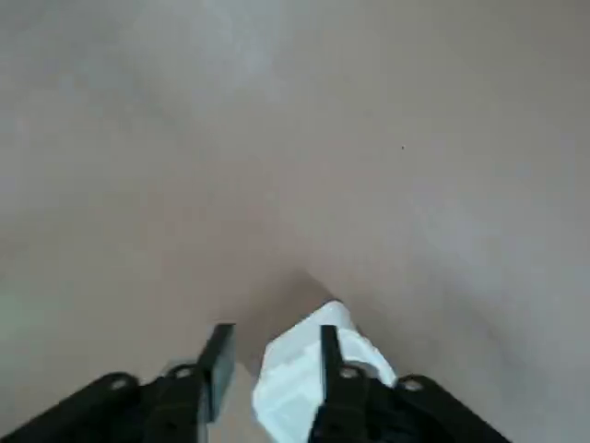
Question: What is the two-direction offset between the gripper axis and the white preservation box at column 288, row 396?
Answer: It's 0.005 m to the left and 0.165 m down in the gripper's frame.

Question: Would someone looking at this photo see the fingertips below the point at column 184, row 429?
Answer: No.

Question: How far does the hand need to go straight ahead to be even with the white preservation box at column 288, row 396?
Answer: Looks like 0.216 m.

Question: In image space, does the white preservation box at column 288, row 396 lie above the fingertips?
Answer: No.

